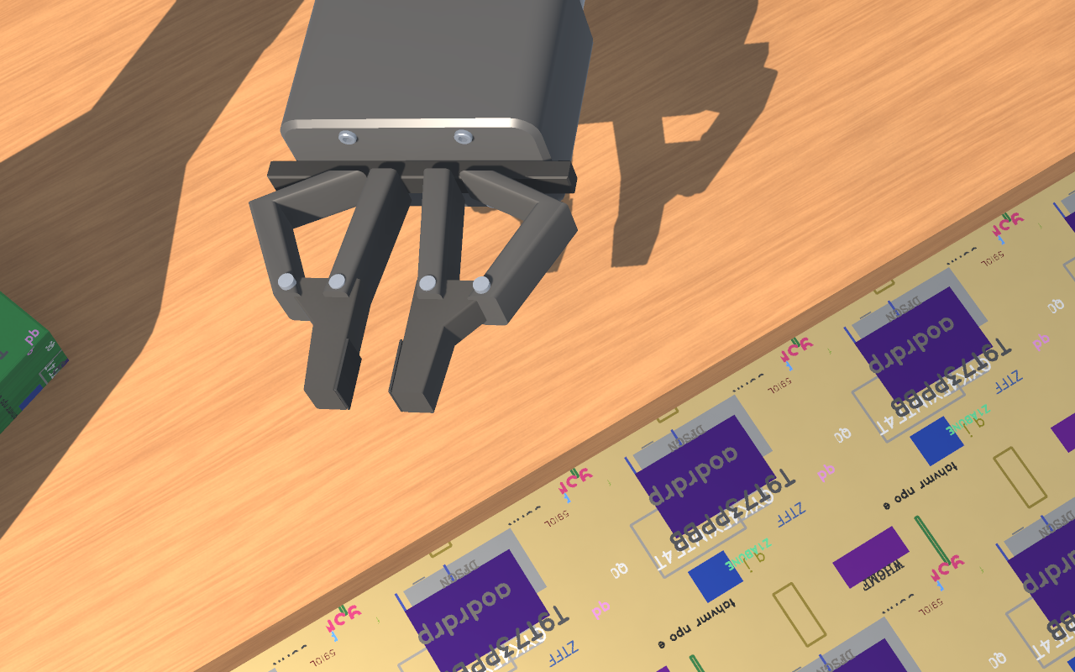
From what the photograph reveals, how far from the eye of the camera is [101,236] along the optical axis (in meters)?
0.651

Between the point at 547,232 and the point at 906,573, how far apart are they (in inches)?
43.58

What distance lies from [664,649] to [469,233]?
957 mm

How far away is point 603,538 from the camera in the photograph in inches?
62.51

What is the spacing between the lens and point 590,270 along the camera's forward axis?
64.8 centimetres

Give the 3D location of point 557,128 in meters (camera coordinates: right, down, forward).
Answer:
(0.006, -0.058, 0.555)

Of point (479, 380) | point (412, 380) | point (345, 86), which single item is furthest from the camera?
point (479, 380)

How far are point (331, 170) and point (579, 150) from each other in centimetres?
12.2

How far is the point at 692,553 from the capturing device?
1.584 m

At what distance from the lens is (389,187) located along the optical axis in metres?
0.552

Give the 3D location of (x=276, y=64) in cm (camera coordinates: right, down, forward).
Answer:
(-8.8, -9.2, 67.2)

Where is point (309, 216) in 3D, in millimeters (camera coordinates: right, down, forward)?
(-65, -34, 568)

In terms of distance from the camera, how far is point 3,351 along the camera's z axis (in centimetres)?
60.6

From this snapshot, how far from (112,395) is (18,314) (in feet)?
0.138

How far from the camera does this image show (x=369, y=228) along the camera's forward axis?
54.5cm

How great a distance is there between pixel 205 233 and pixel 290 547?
0.110 meters

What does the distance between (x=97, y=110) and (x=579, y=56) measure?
18.3cm

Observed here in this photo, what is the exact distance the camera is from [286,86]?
0.669m

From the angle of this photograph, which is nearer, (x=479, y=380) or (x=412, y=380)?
(x=412, y=380)

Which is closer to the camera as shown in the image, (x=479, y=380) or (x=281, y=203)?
(x=281, y=203)

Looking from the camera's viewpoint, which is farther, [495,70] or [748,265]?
[748,265]

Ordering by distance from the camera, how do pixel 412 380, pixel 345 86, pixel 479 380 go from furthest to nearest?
pixel 479 380 → pixel 345 86 → pixel 412 380

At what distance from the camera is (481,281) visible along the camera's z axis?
1.727ft
